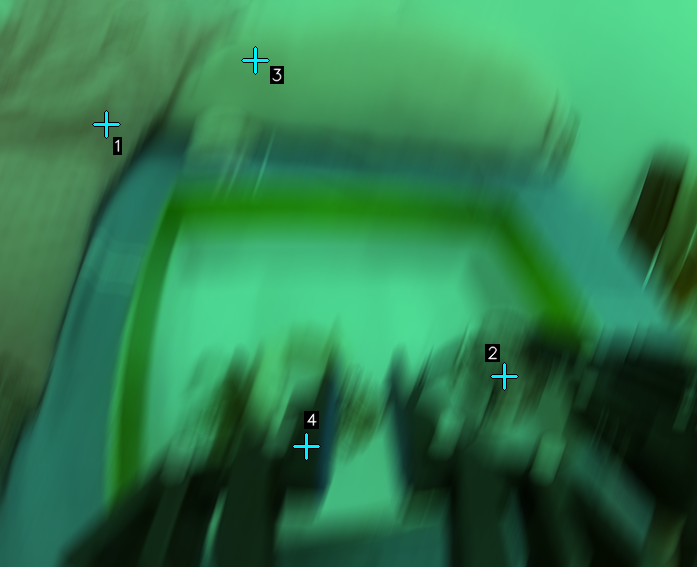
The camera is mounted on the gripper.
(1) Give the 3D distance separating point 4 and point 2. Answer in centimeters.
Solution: 16.1
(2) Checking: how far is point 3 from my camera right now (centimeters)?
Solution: 33.7
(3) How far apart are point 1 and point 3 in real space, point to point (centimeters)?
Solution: 19.8
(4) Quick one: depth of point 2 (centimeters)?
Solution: 19.1
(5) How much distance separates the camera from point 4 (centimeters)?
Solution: 7.6
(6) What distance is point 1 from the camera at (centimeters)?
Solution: 25.3
